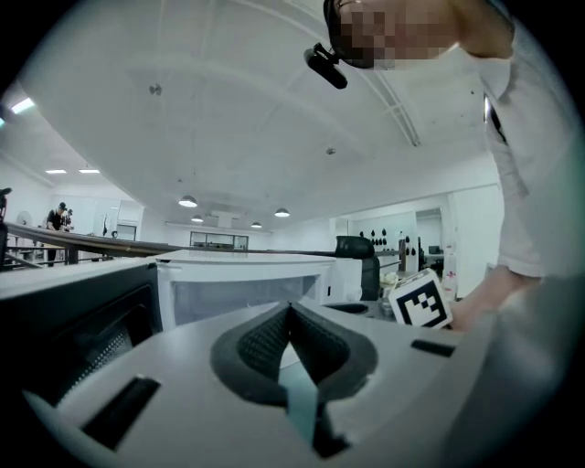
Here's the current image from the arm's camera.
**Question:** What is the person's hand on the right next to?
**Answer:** A black and white patterned marker

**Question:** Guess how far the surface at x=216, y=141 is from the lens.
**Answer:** Around 9.2 ft.

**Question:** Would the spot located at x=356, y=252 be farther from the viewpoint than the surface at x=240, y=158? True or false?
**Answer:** false

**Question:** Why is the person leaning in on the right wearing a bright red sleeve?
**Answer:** The sleeve is white, not red.

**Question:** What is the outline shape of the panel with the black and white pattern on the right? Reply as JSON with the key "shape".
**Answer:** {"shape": "square"}

